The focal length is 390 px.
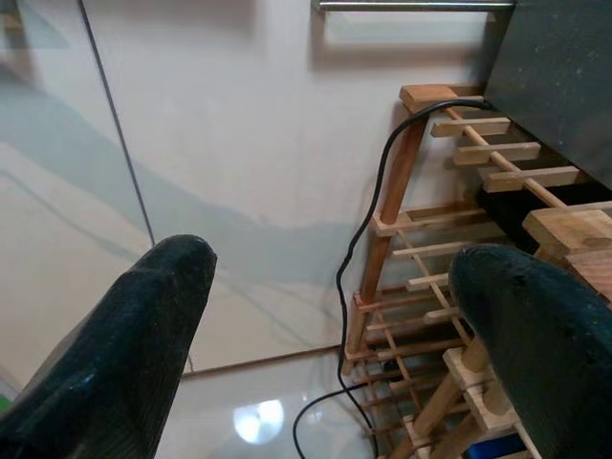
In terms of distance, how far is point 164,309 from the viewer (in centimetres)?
7.1

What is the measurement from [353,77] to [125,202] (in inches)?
11.35

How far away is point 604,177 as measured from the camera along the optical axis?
29.6 centimetres

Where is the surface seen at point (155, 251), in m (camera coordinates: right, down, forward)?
(-0.033, 0.006, 0.085)

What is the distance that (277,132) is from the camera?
42.4 cm

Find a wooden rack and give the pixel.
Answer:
(449, 248)

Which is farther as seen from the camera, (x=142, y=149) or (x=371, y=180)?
(x=371, y=180)

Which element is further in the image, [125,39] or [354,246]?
[354,246]

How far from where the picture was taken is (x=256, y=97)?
39.3cm

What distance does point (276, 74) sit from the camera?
14.99 inches

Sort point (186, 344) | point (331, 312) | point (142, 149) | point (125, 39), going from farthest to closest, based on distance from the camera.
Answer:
point (331, 312), point (142, 149), point (125, 39), point (186, 344)

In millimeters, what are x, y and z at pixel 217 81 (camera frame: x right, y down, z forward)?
(-85, -139, 375)

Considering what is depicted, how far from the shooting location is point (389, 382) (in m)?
0.771

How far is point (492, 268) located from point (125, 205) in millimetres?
442

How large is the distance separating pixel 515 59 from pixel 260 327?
0.544 m

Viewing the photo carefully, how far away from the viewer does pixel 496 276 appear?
82 millimetres

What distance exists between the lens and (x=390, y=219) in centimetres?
50.4

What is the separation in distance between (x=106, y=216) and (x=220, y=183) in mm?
139
